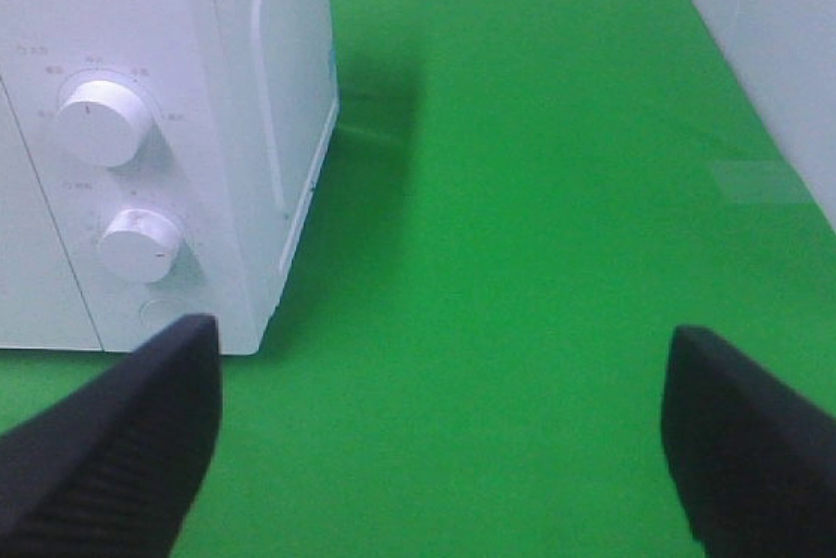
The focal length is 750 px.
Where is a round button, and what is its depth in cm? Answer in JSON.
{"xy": [139, 246], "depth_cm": 36.8}
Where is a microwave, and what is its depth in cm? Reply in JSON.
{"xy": [156, 78], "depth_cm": 33.2}
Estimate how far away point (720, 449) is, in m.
0.10
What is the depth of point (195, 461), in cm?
10.8
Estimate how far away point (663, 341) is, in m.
0.47
